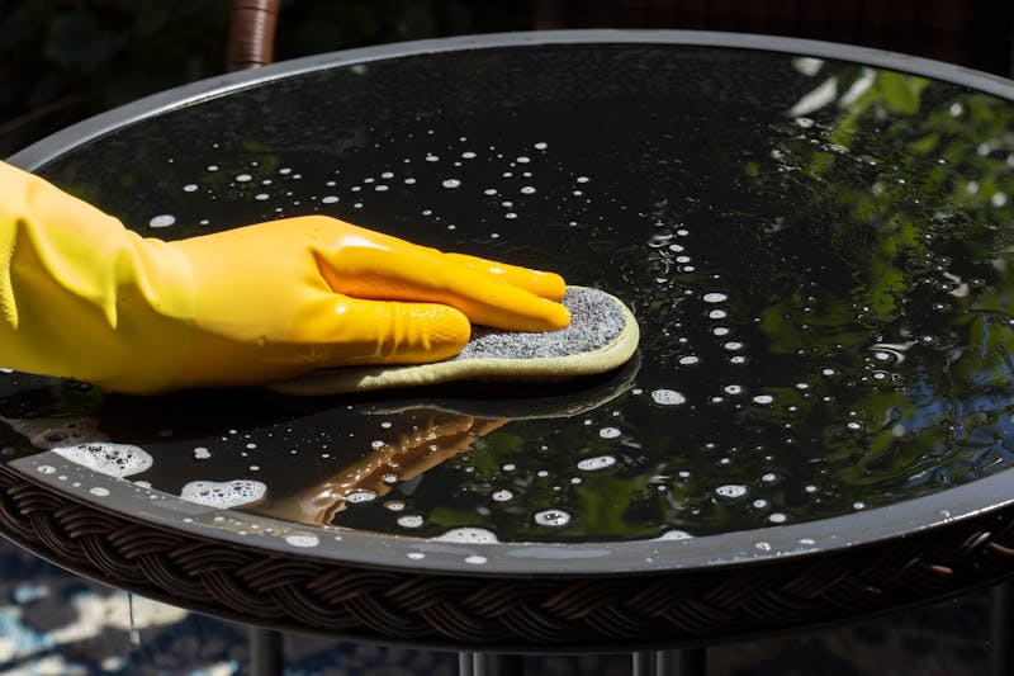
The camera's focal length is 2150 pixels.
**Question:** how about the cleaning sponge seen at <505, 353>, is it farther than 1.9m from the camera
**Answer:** no

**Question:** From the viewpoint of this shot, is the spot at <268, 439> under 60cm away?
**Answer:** no

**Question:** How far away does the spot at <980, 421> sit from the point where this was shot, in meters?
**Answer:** That's 0.759m.

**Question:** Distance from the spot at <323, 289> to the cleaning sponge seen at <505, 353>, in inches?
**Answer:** ~2.8in

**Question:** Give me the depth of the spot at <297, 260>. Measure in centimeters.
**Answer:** About 76.8cm.

